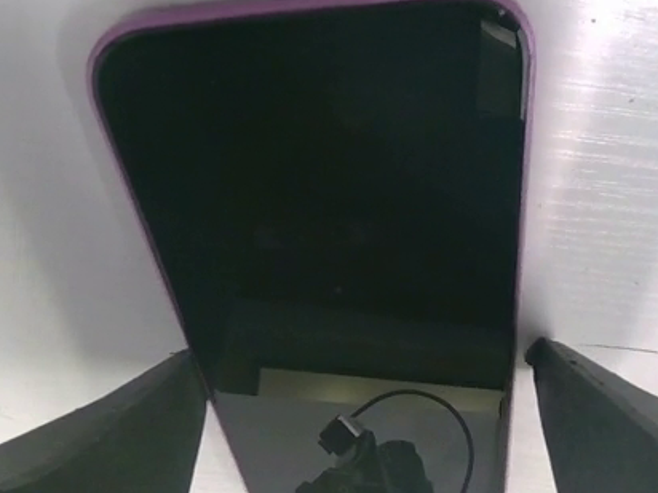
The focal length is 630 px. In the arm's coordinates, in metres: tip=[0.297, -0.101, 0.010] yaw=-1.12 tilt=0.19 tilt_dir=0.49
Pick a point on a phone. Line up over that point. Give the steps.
Phone: at (325, 195)
Where the gripper would land: (369, 354)
Offset right in the picture ~ -0.007 m
Offset up in the picture ~ 0.049 m
Picture right, in the arm's axes = (cos(yaw), sin(yaw)) = (cos(-1.12), sin(-1.12)) = (0.436, -0.900)
Picture up, in the arm's axes = (-sin(yaw), cos(yaw)) = (0.900, 0.436)
Move = offset right * picture right + offset up * picture up = -0.007 * (0.436, -0.900) + 0.049 * (0.900, 0.436) = (0.041, 0.028) m
New position = tip + move = (0.297, -0.101) + (0.041, 0.028) = (0.338, -0.073) m
Length of the move = sqrt(0.041**2 + 0.028**2) = 0.050 m
Lined up before moving (within 0.02 m)? 0.050 >= 0.02, so no
